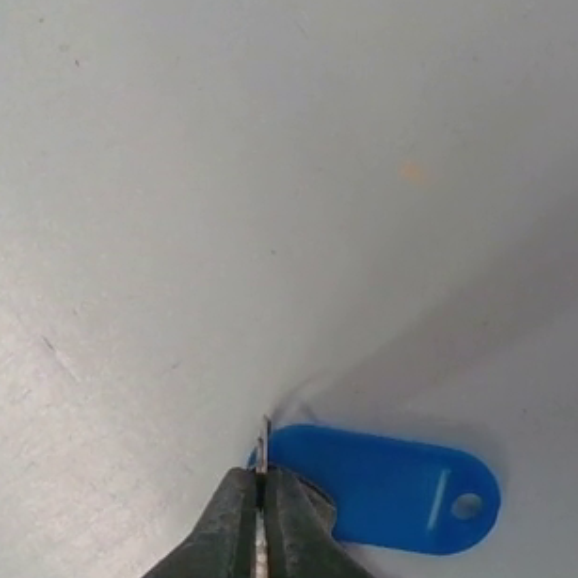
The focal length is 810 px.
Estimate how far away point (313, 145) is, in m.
0.140
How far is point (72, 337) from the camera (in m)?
0.149
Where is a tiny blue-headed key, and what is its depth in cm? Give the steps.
Position in the image: (413, 494)
Edges: (368, 543), (386, 437)
Size in the image = √((386 − 368)² + (543 − 437)²) = 108 px
Actual size ≈ 2.1 cm
Distance = focal length × actual size / size in the image = 810 × 2.1 / 108 = 15.8 cm
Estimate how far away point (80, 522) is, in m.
0.158
